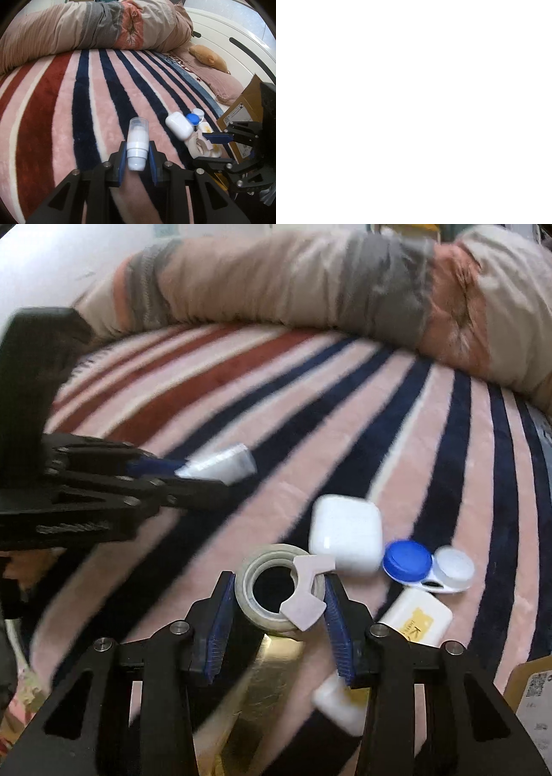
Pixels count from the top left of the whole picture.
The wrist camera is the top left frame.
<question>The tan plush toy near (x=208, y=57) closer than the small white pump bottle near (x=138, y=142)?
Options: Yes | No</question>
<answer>No</answer>
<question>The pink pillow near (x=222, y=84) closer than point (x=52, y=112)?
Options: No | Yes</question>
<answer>No</answer>
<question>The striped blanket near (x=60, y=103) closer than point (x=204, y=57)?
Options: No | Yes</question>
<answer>Yes</answer>
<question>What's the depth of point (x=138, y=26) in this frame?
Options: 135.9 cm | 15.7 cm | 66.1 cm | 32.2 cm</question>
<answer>32.2 cm</answer>
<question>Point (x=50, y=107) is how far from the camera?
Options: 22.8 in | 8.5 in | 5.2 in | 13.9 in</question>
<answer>5.2 in</answer>
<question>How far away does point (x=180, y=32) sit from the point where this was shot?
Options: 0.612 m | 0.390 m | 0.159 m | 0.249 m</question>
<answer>0.390 m</answer>
